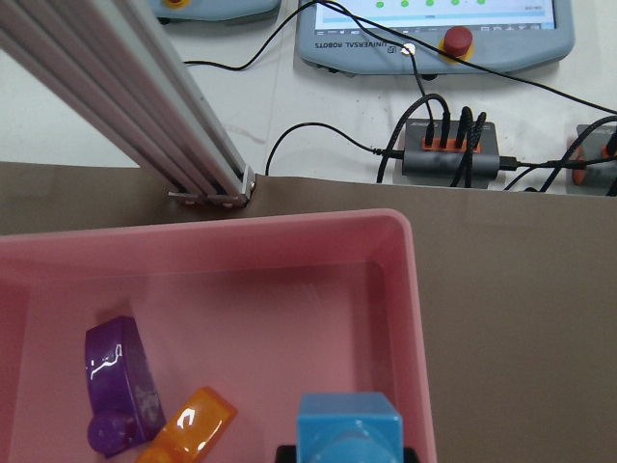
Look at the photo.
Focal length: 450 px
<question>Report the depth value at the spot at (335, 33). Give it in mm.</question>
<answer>510 mm</answer>
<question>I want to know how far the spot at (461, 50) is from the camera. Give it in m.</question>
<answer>0.466 m</answer>
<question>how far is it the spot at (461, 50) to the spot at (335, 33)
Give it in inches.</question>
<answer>5.6 in</answer>
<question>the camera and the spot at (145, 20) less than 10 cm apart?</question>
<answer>no</answer>
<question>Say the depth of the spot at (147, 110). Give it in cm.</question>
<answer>24.1 cm</answer>
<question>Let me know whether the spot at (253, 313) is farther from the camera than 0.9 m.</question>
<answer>no</answer>
